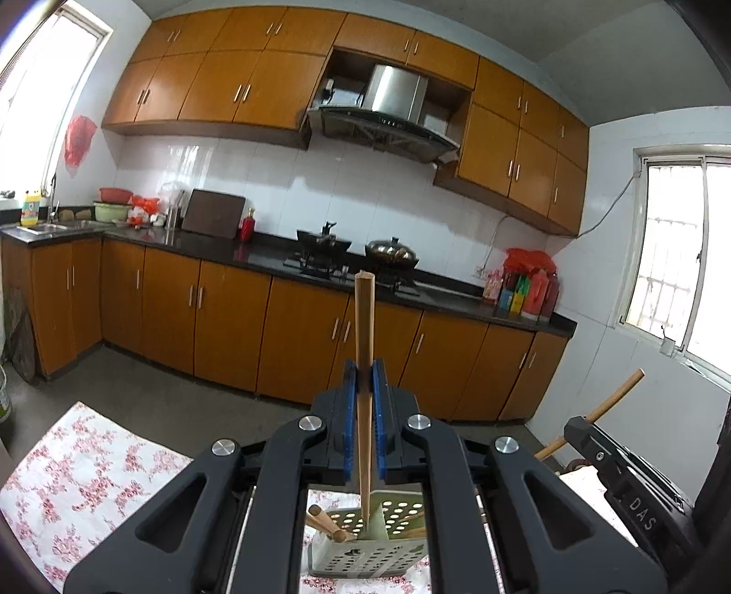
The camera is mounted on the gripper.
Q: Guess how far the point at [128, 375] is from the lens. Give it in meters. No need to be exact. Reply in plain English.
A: The camera is 1.1 m from the point at [128, 375].
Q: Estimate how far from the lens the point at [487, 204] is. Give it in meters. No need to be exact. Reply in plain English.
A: About 1.9 m.
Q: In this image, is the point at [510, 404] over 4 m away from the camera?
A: No.
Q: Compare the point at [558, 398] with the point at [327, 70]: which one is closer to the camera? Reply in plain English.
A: Pretty sure it's the point at [327, 70].
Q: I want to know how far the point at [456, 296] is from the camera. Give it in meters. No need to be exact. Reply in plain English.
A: Maybe 1.8 m.
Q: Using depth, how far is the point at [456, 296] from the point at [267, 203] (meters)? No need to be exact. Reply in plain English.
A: Approximately 1.4 m.
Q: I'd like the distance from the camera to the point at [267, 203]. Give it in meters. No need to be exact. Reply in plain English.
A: It's 1.7 m away.
